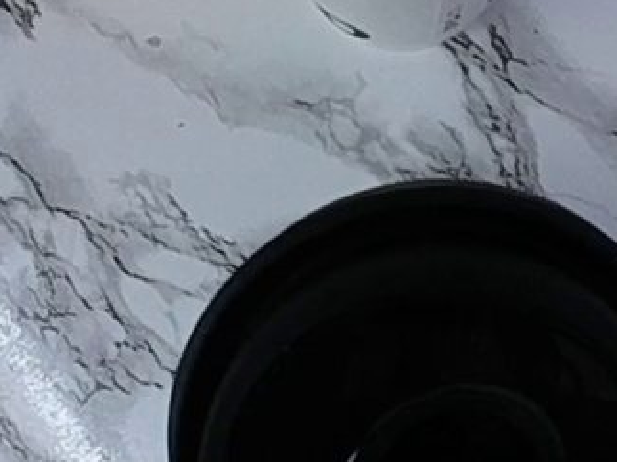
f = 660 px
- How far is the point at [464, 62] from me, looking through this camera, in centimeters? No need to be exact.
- approx. 21 centimeters
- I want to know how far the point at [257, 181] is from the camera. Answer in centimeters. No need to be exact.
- approx. 22 centimeters
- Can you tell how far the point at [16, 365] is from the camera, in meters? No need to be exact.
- approx. 0.24 meters
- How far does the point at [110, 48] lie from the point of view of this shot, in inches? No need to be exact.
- approx. 9 inches
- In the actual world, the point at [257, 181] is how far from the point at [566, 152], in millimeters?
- approx. 103 millimeters
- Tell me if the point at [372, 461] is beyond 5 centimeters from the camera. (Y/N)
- Y
